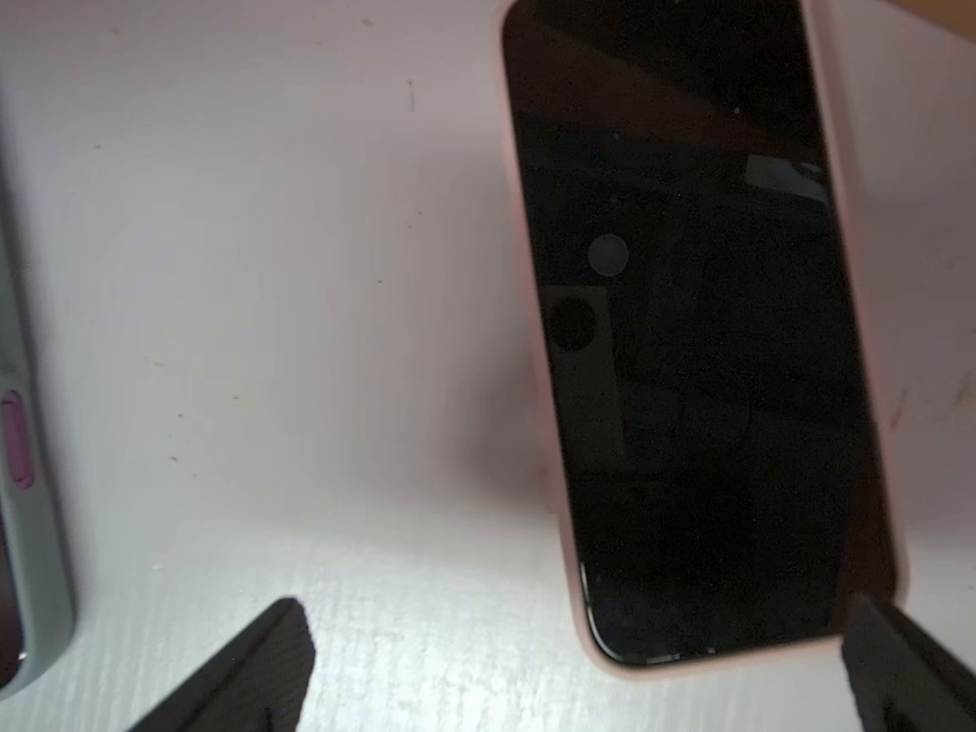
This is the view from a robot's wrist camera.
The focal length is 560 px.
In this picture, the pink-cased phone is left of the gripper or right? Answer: right
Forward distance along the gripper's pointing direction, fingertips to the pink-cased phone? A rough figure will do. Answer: about 0.03 meters
